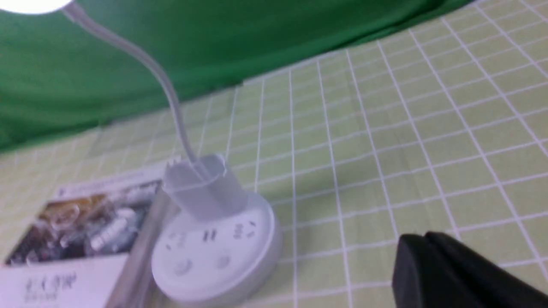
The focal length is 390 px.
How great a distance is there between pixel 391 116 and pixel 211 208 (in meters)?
0.245

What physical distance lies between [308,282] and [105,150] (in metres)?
0.498

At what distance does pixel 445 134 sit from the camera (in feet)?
1.382

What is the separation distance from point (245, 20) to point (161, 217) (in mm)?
347

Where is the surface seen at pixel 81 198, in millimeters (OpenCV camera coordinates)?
(-258, 49, 503)

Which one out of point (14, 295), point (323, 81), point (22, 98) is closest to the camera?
point (14, 295)

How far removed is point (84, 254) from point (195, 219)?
0.129 meters

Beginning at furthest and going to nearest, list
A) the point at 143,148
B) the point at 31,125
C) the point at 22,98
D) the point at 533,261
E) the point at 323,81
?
the point at 31,125, the point at 22,98, the point at 143,148, the point at 323,81, the point at 533,261

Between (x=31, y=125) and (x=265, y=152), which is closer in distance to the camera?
(x=265, y=152)

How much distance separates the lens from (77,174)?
2.164ft

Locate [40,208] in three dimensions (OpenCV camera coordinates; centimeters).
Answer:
(-38.2, 7.5, 61.8)

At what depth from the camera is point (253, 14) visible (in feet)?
2.036

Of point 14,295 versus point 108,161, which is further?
point 108,161

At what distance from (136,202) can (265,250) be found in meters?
0.192

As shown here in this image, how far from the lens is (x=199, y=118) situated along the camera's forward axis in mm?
655

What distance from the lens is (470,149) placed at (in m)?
0.394

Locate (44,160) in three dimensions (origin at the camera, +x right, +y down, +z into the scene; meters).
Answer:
(-0.455, -0.002, 0.747)

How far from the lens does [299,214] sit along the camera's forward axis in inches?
16.20

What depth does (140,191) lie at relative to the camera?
0.475 metres

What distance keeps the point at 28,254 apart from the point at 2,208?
274mm

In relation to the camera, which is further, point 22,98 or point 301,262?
point 22,98

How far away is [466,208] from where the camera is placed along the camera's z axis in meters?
0.347

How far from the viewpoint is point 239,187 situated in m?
0.402
